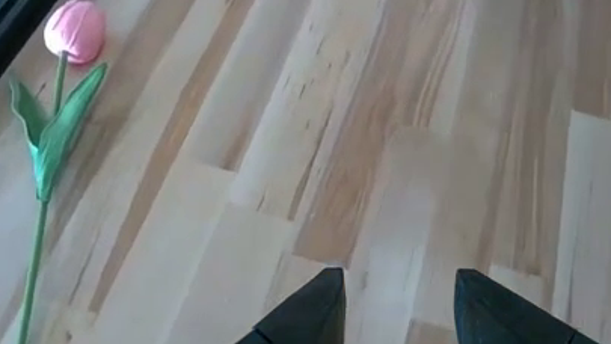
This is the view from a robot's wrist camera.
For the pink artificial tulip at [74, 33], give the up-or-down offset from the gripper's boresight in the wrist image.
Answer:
5.5 centimetres up in the wrist view.
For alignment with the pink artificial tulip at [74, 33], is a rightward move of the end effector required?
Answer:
No.
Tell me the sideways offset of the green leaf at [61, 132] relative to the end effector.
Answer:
Roughly 20.4 centimetres left.
